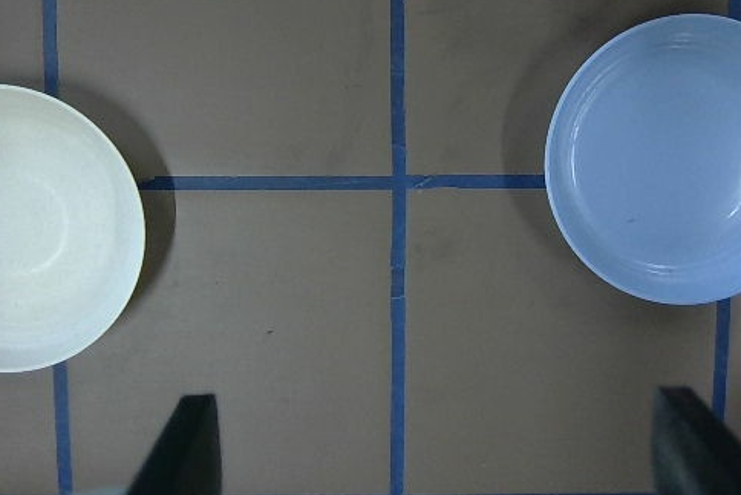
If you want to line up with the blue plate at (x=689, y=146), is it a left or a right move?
Right.
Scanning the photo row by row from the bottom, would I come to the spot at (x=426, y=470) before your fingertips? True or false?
True.
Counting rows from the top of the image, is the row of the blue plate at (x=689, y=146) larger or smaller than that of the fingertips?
Smaller.
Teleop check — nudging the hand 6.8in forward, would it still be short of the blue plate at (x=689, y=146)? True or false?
True.
